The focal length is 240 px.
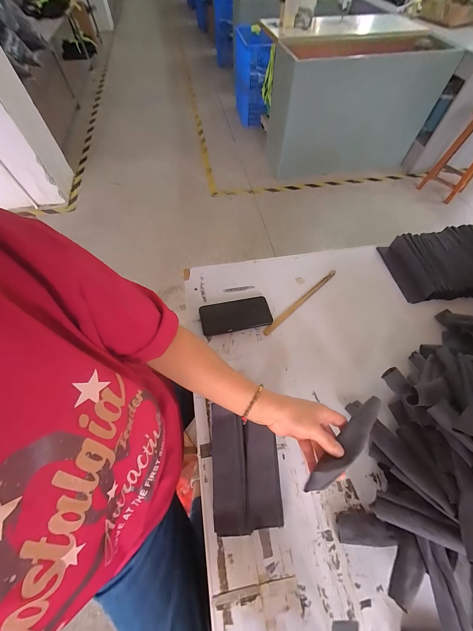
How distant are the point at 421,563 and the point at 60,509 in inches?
18.04

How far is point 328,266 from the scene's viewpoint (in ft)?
2.129

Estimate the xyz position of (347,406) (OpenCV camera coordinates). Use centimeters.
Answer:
(21.8, 17.9, 46.6)

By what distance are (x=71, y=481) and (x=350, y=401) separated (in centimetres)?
45.8

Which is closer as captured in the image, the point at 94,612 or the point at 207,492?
the point at 207,492

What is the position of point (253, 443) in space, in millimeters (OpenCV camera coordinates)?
(29, 217, 402)

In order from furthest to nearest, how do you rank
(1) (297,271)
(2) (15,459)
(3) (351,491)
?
(1) (297,271) > (3) (351,491) > (2) (15,459)

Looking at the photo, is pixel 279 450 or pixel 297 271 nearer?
pixel 279 450

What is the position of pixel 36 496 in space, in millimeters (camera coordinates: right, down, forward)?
(-162, 146, 192)

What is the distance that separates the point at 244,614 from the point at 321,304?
0.563 meters

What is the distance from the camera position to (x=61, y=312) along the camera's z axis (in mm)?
218

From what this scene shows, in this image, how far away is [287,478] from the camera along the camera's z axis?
416mm

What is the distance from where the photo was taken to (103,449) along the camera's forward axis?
0.241 meters

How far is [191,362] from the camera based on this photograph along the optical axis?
37.4 centimetres

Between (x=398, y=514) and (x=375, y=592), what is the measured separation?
4.70 inches

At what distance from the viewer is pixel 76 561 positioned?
21.6 cm

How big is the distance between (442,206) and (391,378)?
2.526 m

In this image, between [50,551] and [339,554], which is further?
[339,554]

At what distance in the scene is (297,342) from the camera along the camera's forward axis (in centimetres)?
54.5

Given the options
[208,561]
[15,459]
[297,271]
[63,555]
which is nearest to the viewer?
[15,459]

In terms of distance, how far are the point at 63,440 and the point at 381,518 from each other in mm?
442

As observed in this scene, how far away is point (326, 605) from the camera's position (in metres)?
0.344

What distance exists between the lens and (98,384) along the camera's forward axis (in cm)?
23.8
